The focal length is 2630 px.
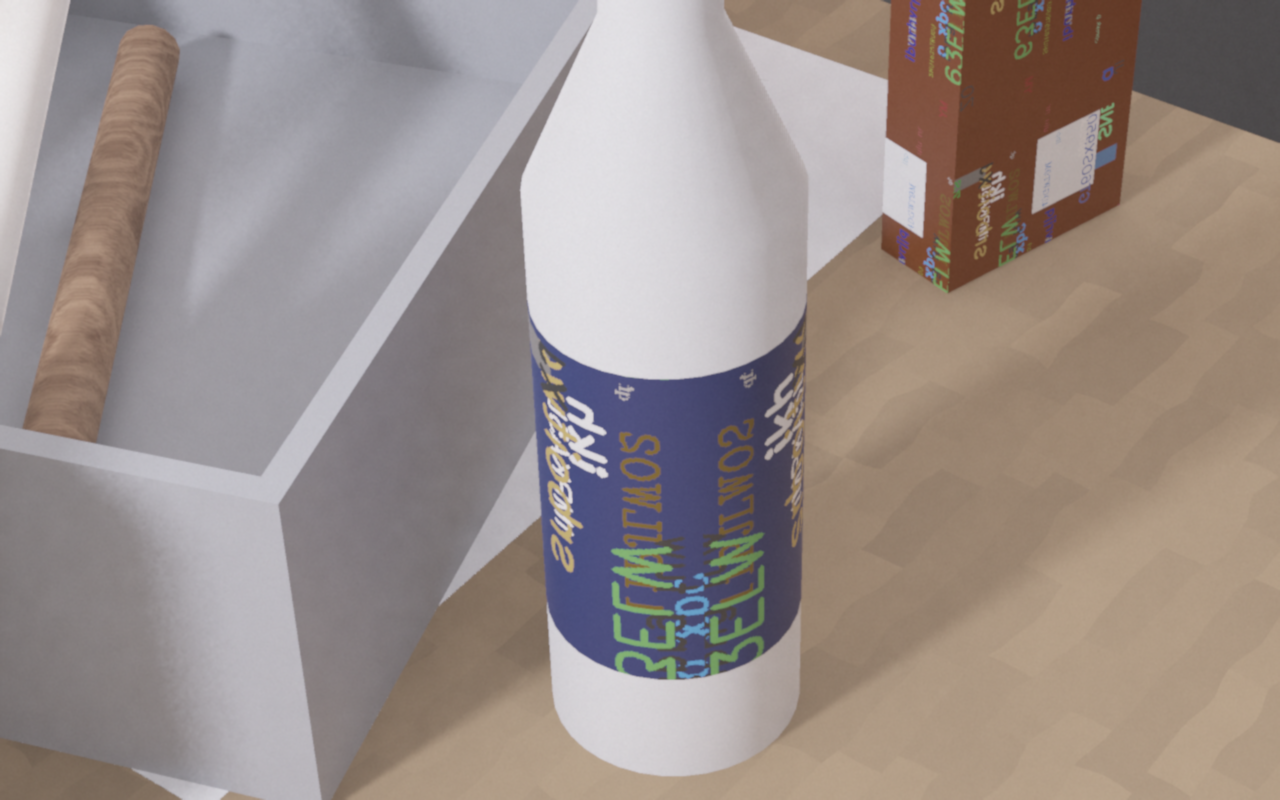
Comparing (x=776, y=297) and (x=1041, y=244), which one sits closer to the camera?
(x=776, y=297)

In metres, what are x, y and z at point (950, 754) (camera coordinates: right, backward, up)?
(0.093, -0.784, -0.106)

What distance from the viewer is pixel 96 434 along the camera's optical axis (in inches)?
34.90

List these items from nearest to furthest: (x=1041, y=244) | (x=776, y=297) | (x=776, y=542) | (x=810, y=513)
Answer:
(x=776, y=297), (x=776, y=542), (x=810, y=513), (x=1041, y=244)

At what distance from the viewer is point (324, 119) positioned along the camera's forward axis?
106.1 centimetres

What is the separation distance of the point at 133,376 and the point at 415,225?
130 millimetres

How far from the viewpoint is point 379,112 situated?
106.4 centimetres

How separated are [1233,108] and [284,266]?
4.990 feet

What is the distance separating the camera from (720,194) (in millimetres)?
661

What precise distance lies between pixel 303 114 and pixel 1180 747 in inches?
18.26

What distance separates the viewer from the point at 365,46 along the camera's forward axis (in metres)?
1.092

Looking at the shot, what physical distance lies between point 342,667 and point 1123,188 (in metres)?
0.402

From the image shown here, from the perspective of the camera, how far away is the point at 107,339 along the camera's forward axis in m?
0.918

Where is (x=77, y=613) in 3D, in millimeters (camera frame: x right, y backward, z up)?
(-161, -751, -61)

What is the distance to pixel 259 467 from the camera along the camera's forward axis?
89.1 centimetres

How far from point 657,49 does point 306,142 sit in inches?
16.62

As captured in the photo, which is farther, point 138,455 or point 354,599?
point 354,599

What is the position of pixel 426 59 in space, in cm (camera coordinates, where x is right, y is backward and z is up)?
(-8.8, -108.6, 14.1)

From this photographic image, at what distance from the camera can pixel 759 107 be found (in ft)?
2.194

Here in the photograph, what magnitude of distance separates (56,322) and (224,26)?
0.232m

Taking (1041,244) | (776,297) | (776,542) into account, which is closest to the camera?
(776,297)

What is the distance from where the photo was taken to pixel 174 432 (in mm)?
907
